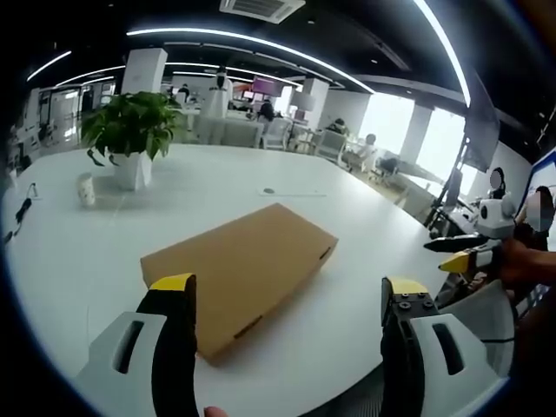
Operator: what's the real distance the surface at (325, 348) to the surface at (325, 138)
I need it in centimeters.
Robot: Somewhere around 321.8 cm.
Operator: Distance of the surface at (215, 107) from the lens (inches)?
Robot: The camera is 91.8 in from the surface at (215, 107).
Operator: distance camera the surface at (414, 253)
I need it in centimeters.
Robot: Around 50.6 cm.
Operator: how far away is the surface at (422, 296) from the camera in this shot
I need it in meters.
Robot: Looks like 0.074 m.
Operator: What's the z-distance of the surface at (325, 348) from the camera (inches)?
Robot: Close to 8.5 in.
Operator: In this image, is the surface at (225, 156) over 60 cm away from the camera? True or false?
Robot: true
